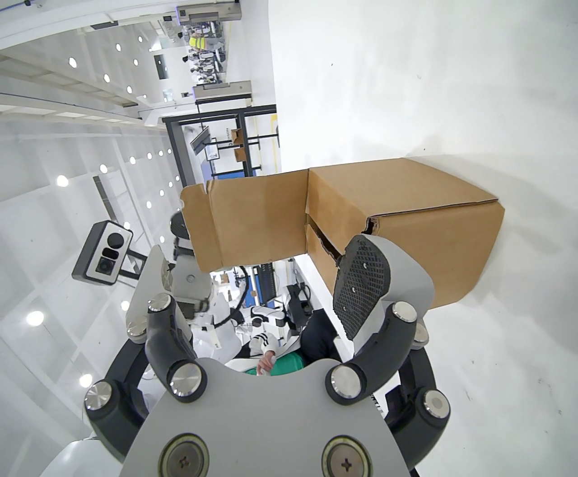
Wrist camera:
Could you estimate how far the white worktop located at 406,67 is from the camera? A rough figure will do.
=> 6 in
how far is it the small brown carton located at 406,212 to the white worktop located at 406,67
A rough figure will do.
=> 5 in
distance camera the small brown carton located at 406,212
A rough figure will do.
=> 4 in
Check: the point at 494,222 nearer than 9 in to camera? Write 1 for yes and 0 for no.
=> 1
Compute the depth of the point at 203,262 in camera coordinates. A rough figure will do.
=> 7 in
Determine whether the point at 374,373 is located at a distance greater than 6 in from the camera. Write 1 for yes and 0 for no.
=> 0
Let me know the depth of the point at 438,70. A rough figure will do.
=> 5 in
